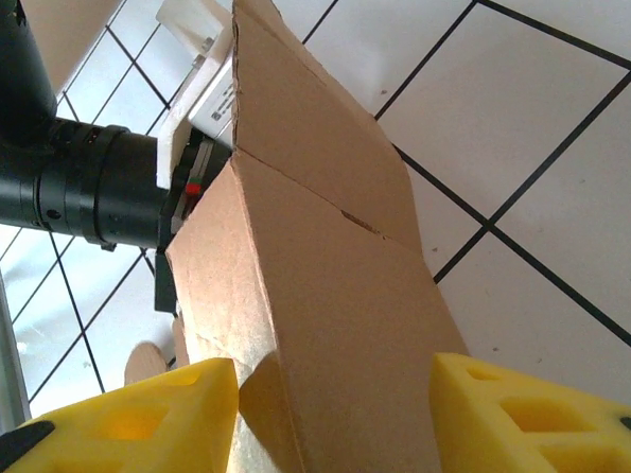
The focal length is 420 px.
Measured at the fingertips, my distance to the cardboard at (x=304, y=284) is 0.02m.
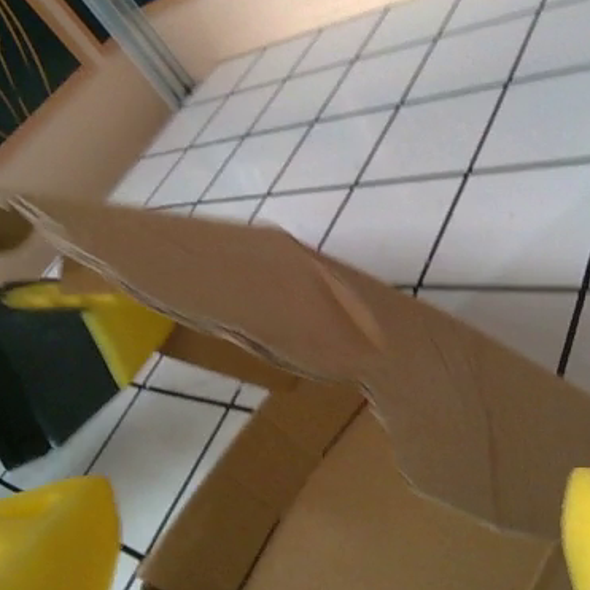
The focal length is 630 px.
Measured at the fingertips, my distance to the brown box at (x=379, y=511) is 0.22m.
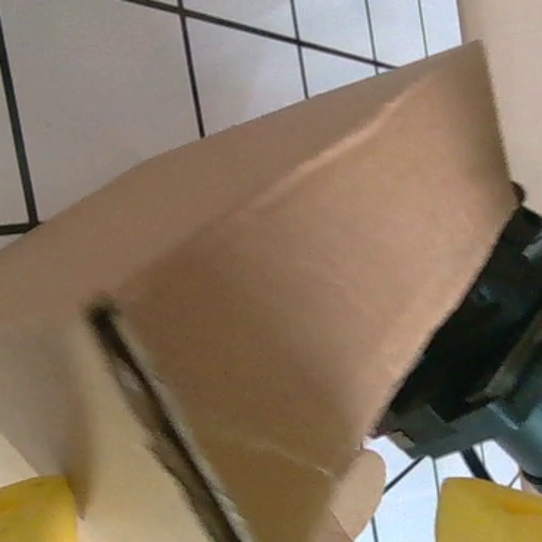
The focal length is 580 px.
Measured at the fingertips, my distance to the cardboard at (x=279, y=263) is 0.04m.
